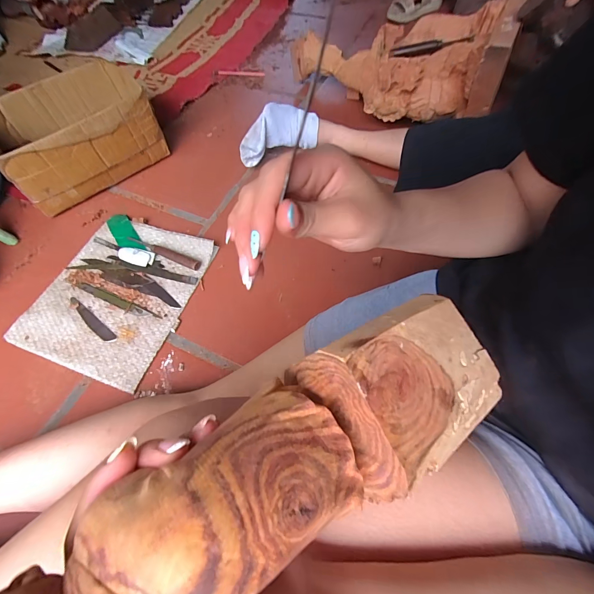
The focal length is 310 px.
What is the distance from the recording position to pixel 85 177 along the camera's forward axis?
675mm

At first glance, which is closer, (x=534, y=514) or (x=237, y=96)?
(x=534, y=514)

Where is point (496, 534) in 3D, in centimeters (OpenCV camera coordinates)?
(13.5, 16.1, 22.4)

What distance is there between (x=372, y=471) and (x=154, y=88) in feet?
3.968

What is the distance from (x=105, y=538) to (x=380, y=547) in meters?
0.162

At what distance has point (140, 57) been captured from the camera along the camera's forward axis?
3.410 feet

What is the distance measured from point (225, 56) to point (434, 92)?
729 millimetres

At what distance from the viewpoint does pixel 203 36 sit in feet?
3.689

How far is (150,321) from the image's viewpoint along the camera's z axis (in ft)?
1.827

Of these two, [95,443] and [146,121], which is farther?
[146,121]

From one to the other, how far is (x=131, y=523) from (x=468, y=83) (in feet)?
2.748

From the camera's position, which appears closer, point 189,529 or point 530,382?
point 189,529

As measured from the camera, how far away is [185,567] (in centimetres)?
10.4

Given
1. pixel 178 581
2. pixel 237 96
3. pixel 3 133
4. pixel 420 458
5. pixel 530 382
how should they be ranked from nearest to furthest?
pixel 178 581, pixel 420 458, pixel 530 382, pixel 3 133, pixel 237 96

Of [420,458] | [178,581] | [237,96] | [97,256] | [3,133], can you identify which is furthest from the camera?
[237,96]

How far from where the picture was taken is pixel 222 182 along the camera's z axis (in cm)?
76.3

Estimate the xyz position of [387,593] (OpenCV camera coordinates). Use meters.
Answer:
(0.046, 0.153, 0.169)

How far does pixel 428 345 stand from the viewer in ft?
0.641

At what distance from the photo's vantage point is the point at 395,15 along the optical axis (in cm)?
113.1

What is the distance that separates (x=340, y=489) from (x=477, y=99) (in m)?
0.743

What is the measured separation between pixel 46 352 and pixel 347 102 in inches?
37.20

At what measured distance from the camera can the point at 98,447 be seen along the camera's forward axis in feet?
1.240

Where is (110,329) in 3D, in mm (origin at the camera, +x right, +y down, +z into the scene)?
(-337, 58, 556)
